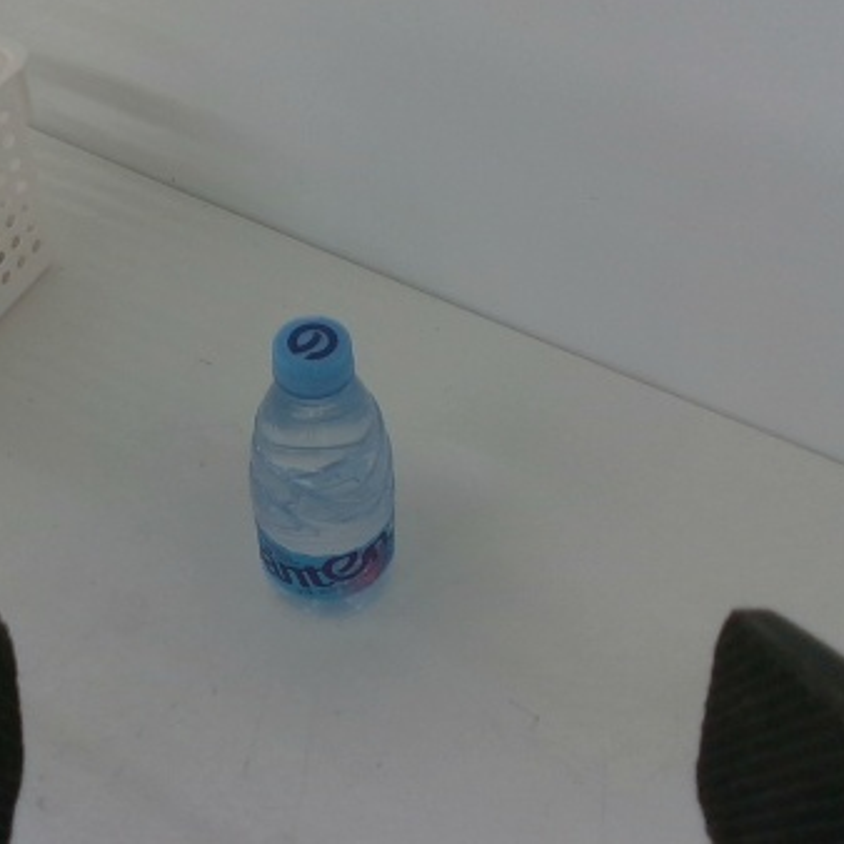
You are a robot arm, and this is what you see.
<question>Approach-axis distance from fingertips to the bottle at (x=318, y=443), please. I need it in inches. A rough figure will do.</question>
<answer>Roughly 13 inches.</answer>
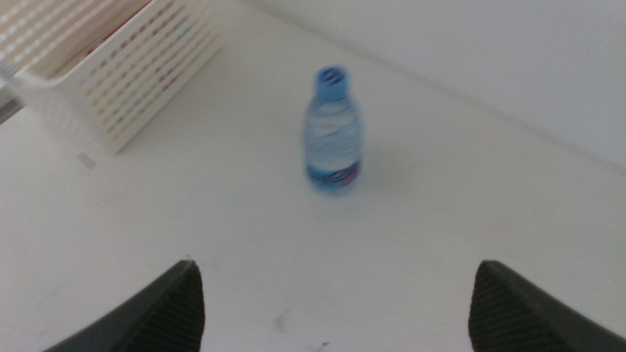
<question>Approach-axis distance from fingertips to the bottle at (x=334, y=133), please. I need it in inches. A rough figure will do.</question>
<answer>Roughly 13 inches.</answer>
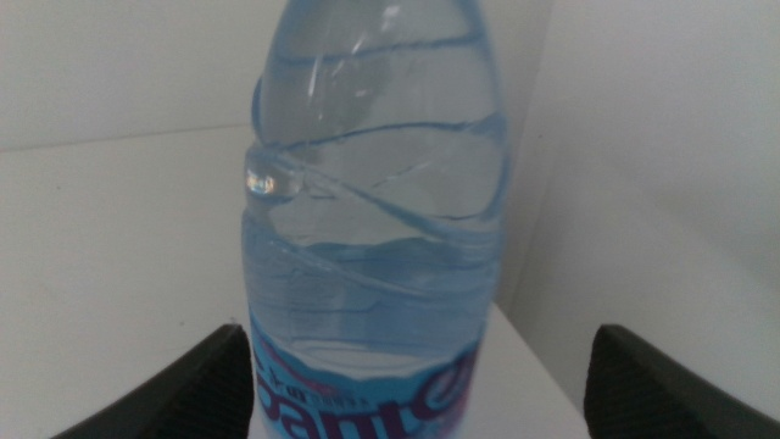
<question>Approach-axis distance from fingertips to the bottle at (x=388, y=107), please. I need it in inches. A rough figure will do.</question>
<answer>Roughly 11 inches.</answer>
